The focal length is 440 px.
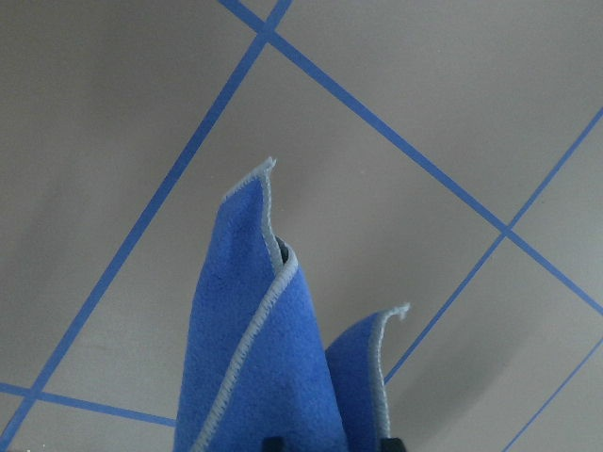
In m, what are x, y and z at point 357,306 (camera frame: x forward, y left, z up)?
(0.524, -0.066, -0.093)

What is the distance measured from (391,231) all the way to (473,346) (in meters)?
0.272

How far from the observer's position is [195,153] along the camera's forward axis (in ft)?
1.233

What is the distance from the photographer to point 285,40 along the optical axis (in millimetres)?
363

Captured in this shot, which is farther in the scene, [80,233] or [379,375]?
[80,233]

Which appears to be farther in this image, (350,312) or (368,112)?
(350,312)

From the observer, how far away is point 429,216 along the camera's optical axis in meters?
0.504

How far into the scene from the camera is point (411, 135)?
1.472ft

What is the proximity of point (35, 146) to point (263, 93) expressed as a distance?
18.2 cm

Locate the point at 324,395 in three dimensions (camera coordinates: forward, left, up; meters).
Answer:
(0.169, -0.009, -0.064)

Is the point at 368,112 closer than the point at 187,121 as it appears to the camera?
No

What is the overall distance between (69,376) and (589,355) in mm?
835

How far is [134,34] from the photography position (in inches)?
12.68

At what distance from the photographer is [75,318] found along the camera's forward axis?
0.399 m

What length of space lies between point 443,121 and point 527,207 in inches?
7.64

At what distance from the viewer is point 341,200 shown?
45.1 cm

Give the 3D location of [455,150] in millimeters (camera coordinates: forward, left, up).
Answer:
(477, -167, 85)

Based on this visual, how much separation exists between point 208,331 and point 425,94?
1.109 feet

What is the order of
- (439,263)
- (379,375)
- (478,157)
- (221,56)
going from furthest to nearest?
1. (439,263)
2. (478,157)
3. (221,56)
4. (379,375)

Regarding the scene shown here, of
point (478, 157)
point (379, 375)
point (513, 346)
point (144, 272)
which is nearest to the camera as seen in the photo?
point (379, 375)

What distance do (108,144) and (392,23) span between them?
26.5 cm

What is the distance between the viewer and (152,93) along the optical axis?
0.344 metres

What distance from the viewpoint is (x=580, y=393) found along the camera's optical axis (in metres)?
0.841
